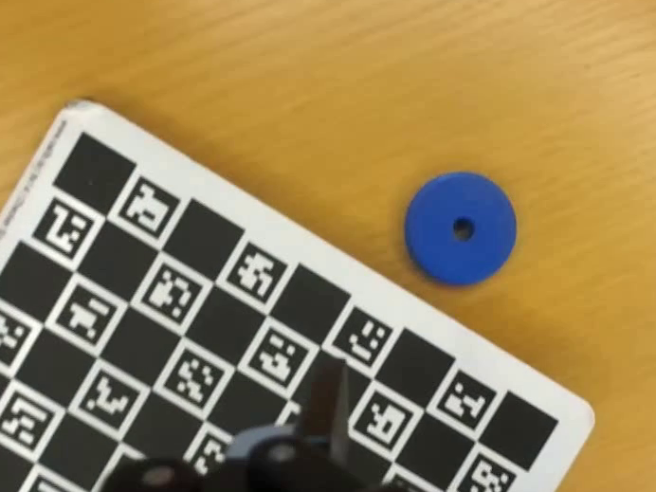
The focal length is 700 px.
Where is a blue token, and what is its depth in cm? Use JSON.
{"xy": [459, 213], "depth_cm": 23.1}
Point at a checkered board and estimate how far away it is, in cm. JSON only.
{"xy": [151, 308], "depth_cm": 22.7}
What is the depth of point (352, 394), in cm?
23.0
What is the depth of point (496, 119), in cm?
23.8
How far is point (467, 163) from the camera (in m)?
0.24
